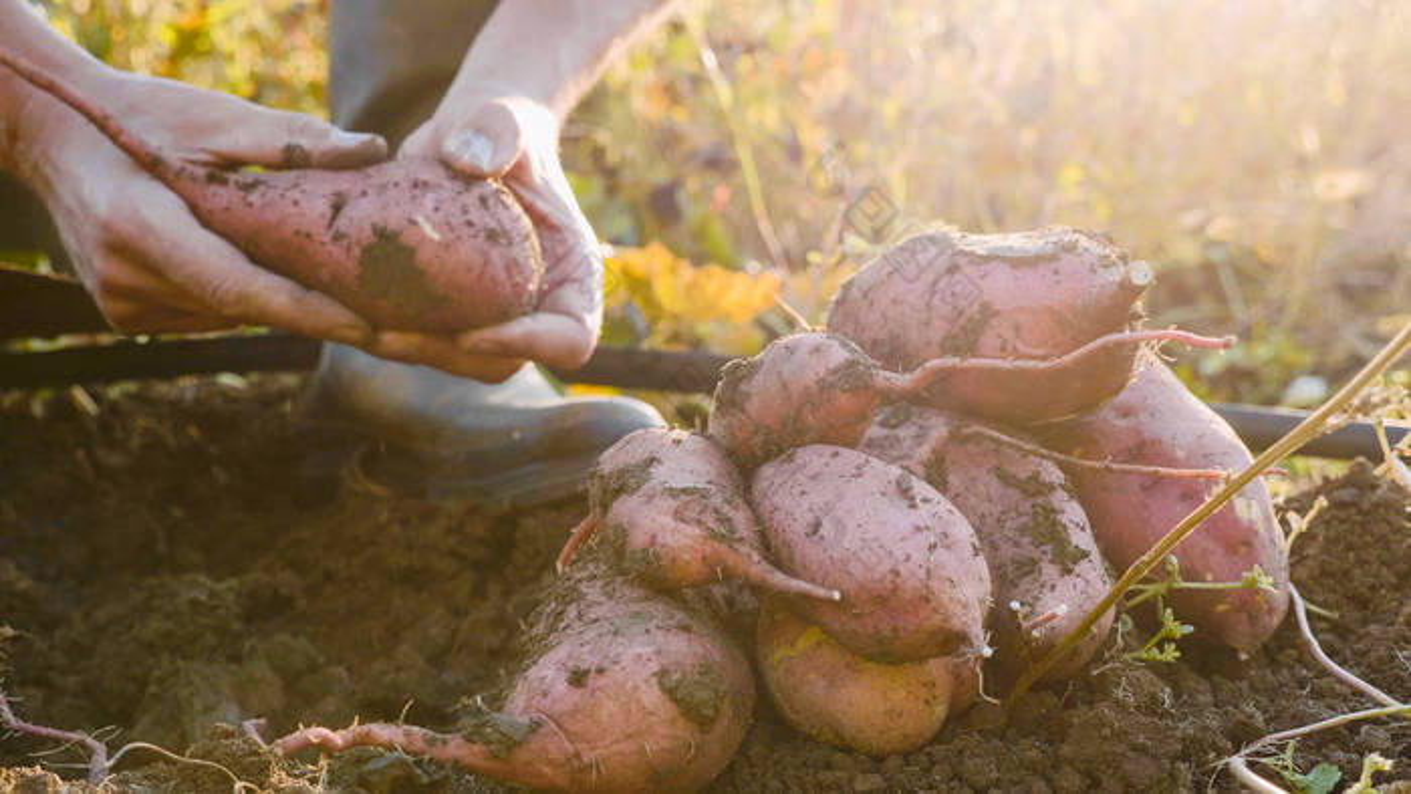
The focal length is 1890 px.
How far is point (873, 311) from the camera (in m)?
0.662
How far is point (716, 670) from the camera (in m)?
0.598
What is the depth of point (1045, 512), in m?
0.636
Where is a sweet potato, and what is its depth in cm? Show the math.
Location: (859, 383)
Endpoints: (710, 412), (1222, 339)
Size in the image = sqrt((1222 - 710)^2 + (412 - 339)^2) = 517 px
True size ≈ 17.0 cm
Depth = focal length * true size / size in the image = 1890 * 17.0 / 517 = 62.1 cm
